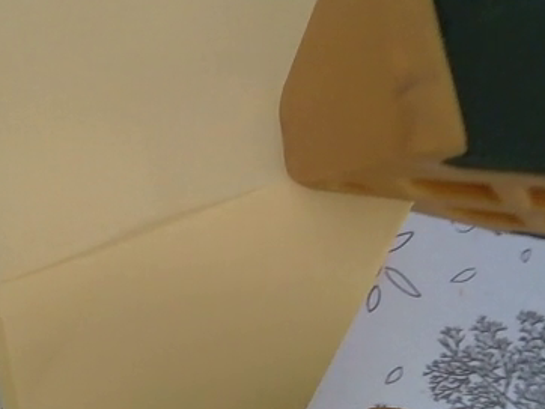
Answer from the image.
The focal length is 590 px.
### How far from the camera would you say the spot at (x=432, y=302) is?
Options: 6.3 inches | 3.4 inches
6.3 inches

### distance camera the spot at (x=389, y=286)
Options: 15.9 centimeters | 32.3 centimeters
15.9 centimeters

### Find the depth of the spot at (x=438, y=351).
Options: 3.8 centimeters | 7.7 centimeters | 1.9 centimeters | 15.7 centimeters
15.7 centimeters

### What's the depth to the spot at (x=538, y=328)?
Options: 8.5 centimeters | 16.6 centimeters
16.6 centimeters

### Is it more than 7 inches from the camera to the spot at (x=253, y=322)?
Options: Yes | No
No

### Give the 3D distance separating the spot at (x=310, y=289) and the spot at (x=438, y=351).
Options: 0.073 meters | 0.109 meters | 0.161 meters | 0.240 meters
0.073 meters

